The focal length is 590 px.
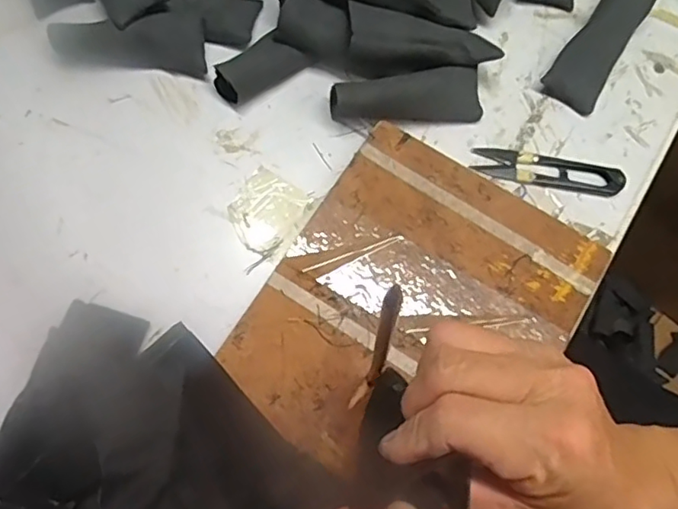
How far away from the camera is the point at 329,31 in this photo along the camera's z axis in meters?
0.404

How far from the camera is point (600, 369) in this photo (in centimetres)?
102.8

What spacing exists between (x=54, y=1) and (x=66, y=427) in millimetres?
315

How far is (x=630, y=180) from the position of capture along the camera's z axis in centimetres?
40.2

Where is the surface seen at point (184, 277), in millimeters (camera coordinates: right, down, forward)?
(-101, 15, 385)

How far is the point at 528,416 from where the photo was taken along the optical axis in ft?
0.626

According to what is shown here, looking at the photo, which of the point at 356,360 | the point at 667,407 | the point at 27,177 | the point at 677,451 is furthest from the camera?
the point at 667,407

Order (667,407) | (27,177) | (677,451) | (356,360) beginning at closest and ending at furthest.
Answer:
(677,451), (356,360), (27,177), (667,407)

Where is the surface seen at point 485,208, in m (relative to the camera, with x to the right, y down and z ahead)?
(0.097, -0.030, 0.387)

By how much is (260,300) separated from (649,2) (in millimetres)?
354

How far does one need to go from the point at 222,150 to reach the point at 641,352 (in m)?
0.942

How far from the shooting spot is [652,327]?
1.097 m

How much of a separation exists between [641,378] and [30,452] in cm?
100.3

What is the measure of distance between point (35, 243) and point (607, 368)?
0.932 metres

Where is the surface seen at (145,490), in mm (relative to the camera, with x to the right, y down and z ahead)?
(-104, 127, 315)

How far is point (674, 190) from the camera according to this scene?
839mm

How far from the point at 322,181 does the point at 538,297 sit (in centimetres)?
16.1

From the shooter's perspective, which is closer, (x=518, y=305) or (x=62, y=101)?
(x=518, y=305)

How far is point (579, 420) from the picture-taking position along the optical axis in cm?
18.9

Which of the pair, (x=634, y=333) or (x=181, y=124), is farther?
(x=634, y=333)

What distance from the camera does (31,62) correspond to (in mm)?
432

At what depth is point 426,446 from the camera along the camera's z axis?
20.3cm

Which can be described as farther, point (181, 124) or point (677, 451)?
point (181, 124)
